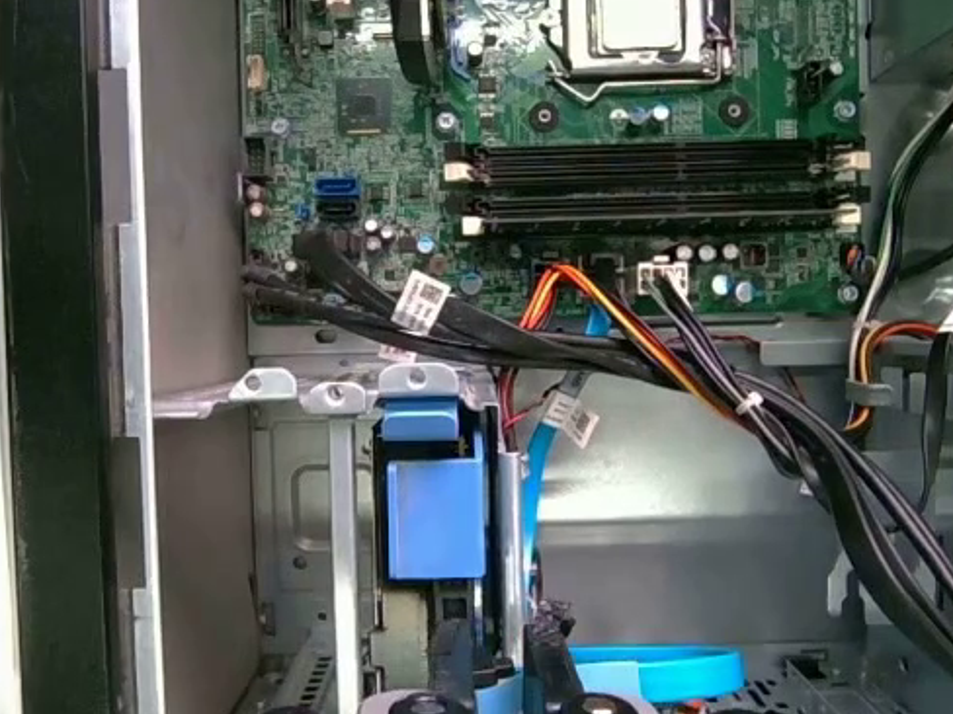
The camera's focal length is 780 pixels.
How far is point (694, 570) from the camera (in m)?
0.326
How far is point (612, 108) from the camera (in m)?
0.306
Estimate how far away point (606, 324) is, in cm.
27.0
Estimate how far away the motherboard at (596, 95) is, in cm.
30.9
